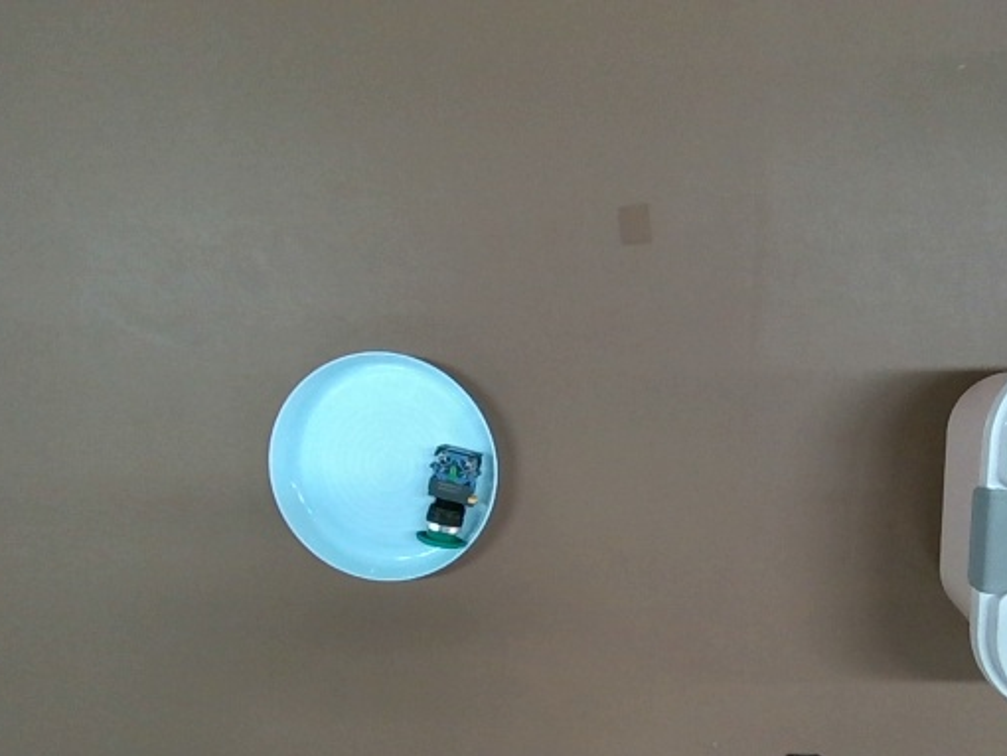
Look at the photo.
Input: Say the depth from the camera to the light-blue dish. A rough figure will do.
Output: Maybe 62 centimeters.
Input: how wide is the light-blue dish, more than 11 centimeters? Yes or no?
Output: Yes
